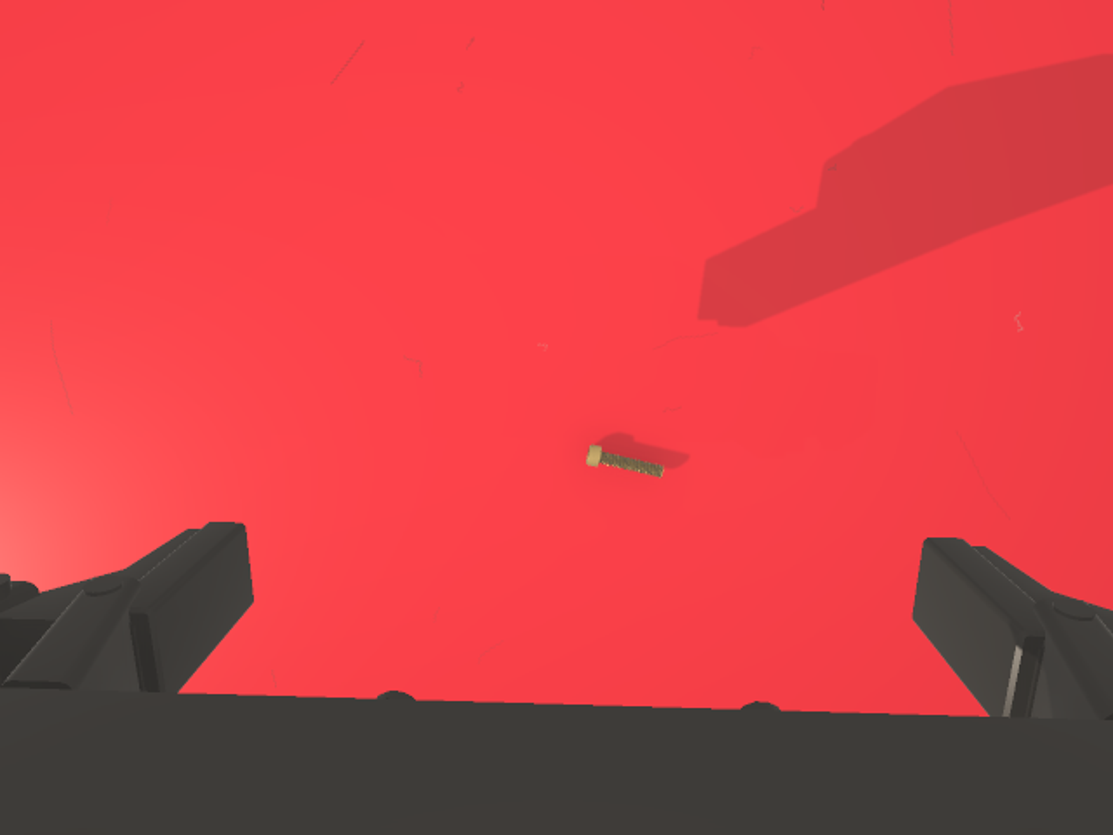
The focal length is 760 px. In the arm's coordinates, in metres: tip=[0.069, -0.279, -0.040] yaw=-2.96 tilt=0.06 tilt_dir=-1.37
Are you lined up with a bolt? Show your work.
Bolt: at (621, 461)
Going straight down, the gripper lands at: (580, 476)
Gap right in the image ≈ 0.009 m
Gap up in the image ≈ 0.004 m
Image right, in the arm's axes = (cos(yaw), sin(yaw)) = (cos(-2.96), sin(-2.96)) = (-0.984, -0.181)
Image up, in the arm's axes = (-sin(yaw), cos(yaw)) = (0.181, -0.984)
Move = gap right * image right + gap up * image up = 0.009 * (-0.984, -0.181) + 0.004 * (0.181, -0.984) = (-0.008, -0.006) m
New position = tip + move = (0.069, -0.279) + (-0.008, -0.006) = (0.061, -0.285) m
Length of the move = sqrt((-0.008)^2 + (-0.006)^2) = 0.010 m
Lined up (within 0.02 m)? 0.010 < 0.02, so yes
